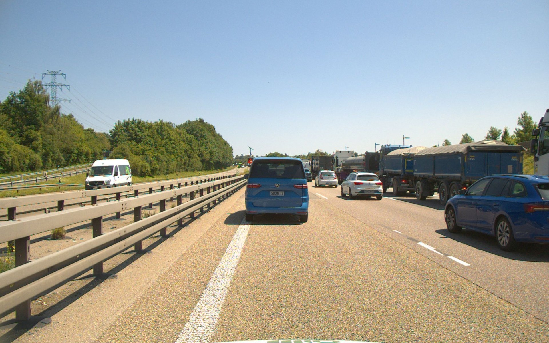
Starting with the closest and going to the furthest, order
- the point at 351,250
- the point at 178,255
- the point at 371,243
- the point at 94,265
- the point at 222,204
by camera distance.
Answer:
the point at 94,265
the point at 178,255
the point at 351,250
the point at 371,243
the point at 222,204

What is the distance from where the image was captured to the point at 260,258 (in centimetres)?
813

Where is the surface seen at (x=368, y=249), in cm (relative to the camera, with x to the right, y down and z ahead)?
(175, 151, 903)

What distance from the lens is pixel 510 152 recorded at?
19.4 metres

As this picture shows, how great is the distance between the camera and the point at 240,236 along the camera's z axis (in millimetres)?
10694

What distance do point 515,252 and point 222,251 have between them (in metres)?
5.58

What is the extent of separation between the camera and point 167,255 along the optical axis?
8232 millimetres

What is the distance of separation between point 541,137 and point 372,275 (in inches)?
378

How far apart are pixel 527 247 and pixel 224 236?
6.26m

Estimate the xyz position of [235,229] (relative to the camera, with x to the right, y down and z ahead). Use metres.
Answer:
(-1.11, 1.49, 11.80)

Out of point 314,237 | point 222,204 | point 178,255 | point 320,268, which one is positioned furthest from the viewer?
point 222,204

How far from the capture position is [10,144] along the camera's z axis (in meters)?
75.9

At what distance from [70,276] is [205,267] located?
8.92ft

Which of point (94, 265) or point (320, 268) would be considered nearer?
point (94, 265)

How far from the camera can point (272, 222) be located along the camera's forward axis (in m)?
13.6

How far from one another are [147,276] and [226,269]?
1.20 meters

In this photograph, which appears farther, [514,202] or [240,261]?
[514,202]

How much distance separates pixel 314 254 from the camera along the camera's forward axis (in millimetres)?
8498

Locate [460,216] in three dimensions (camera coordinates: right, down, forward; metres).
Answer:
(4.43, 1.10, 11.26)

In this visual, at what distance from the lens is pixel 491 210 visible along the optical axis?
9.71 m

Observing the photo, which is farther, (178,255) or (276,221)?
(276,221)

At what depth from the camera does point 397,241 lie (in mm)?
10052

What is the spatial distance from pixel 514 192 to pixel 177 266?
255 inches
